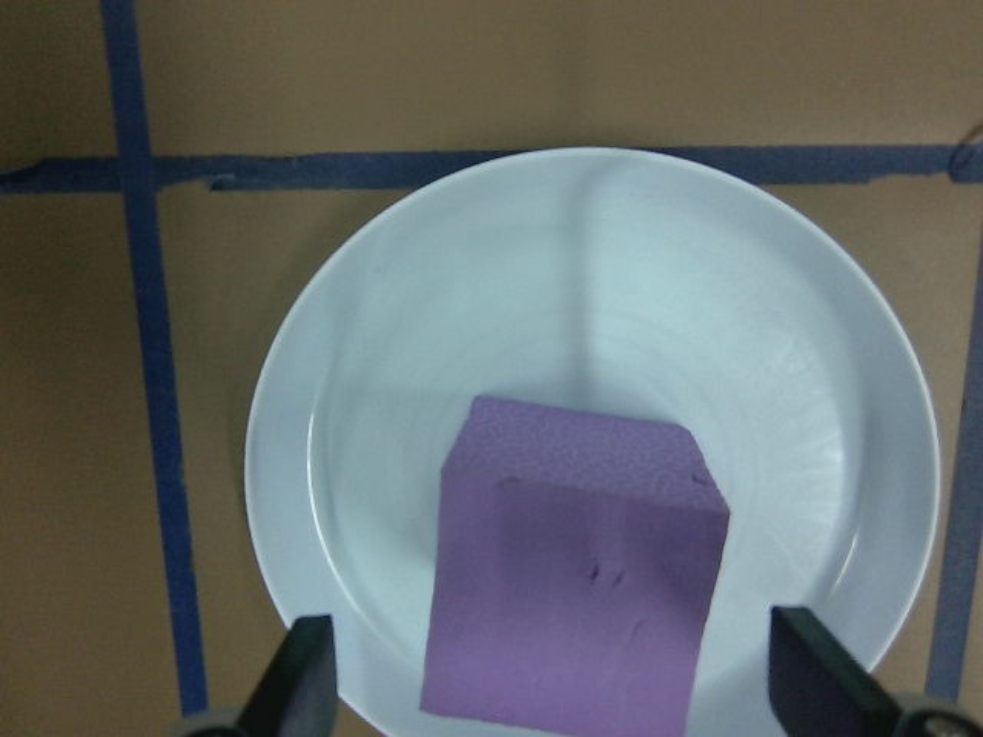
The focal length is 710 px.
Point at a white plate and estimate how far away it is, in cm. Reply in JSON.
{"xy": [461, 307], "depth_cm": 20.5}
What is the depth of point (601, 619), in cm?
15.4
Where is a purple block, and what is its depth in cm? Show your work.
Location: (576, 585)
Edge pixels: (436, 552), (712, 592)
Apparent size = sqrt((712 - 436)^2 + (592 - 552)^2) = 279 px
Actual size: about 6.0 cm
Distance = focal length * actual size / apparent size = 710 * 6.0 / 279 = 15.3 cm
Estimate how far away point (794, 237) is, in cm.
18.6
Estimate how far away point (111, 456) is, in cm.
23.0
